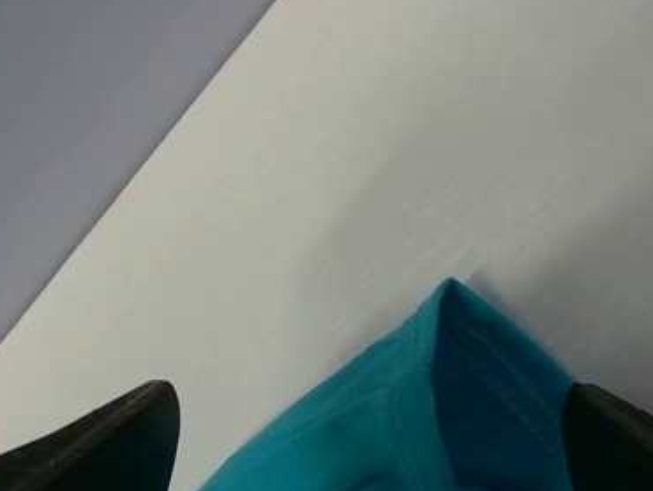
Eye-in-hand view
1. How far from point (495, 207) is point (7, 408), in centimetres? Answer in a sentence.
Point (7, 408) and point (495, 207) are 22.0 cm apart.
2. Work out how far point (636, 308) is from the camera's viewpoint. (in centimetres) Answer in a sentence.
The camera is separated from point (636, 308) by 14.7 cm.
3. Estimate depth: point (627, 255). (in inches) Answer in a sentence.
Relative to the camera, point (627, 255) sits at a depth of 5.9 in.
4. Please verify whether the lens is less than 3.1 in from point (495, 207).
No
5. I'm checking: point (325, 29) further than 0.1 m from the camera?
Yes
